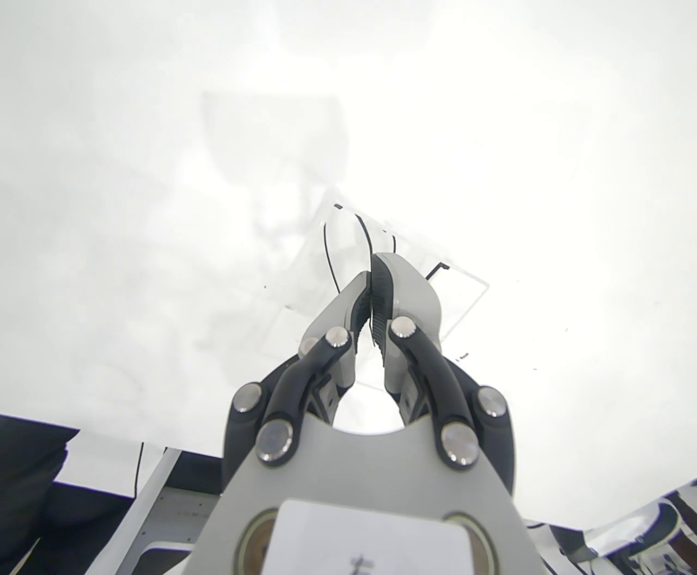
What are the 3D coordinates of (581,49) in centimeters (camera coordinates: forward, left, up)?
(12.3, -10.8, 11.1)

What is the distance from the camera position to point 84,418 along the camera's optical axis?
0.633ft

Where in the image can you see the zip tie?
[362,230]

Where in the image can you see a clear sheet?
[451, 294]

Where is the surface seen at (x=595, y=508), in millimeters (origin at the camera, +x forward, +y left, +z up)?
(389, -365, -387)

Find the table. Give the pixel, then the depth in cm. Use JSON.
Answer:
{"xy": [162, 109], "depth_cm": 11.6}

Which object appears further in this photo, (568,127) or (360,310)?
(568,127)

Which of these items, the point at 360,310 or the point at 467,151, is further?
the point at 467,151

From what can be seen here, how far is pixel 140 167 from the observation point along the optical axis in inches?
4.92

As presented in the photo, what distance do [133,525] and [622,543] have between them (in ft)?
9.171

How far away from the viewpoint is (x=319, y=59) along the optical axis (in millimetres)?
114

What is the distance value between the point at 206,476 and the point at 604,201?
872mm

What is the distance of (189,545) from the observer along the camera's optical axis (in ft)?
1.517

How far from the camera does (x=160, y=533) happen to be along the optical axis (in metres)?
0.457

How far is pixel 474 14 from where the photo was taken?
0.370 feet

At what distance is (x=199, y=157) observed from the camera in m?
0.126

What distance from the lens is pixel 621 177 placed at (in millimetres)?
154

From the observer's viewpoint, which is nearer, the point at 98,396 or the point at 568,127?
the point at 568,127

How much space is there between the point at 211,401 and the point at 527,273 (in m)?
0.270

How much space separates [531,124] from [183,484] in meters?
0.860
